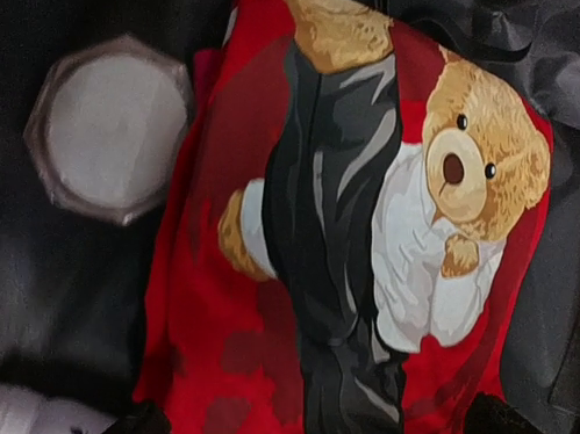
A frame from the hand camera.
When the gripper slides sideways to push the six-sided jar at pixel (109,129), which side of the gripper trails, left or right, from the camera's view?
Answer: right
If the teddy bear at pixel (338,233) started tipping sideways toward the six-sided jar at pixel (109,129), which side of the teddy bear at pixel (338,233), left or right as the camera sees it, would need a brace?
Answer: left
